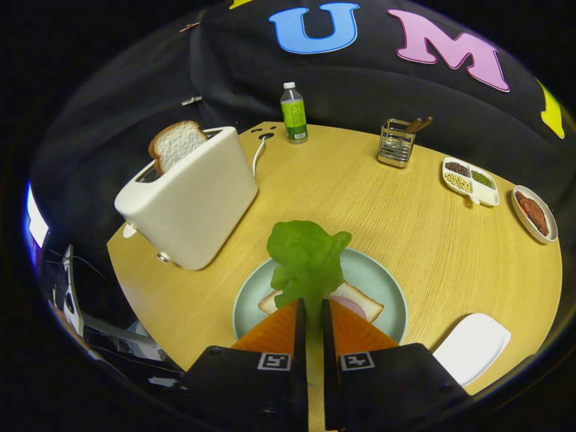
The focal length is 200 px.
estimated depth of the surface at column 398, row 350 (centimeters) = 6
the white toaster seen at column 191, row 198 depth (from camera) (centimeters) = 24
the round wooden table seen at column 407, row 221–the pale green plate seen at column 389, row 282 distance (centimeters) = 14
farther of the pale green plate seen at column 389, row 282 and the surface at column 282, row 119 = surface at column 282, row 119
depth reading for the round wooden table seen at column 407, row 221 (centimeters) = 28
front-most of the surface at column 374, row 229, the green-labelled bottle seen at column 293, row 114 = surface at column 374, row 229
3D dist the green-labelled bottle seen at column 293, row 114 to the white toaster seen at column 191, row 198 (centimeters) = 39
the surface at column 465, row 164 depth (from camera) (centimeters) = 34
